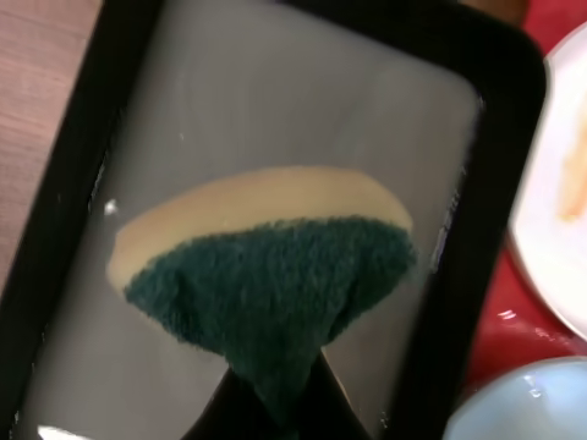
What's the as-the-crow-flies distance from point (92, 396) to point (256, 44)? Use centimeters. Around 18.8 centimeters.
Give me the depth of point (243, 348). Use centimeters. Close to 7.2 centimeters.
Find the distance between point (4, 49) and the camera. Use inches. It's 7.1 inches away.
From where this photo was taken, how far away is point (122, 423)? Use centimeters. Roughly 18.7 centimeters.
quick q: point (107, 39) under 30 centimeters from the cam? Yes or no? yes
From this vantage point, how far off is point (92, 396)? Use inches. It's roughly 7.3 inches from the lens.
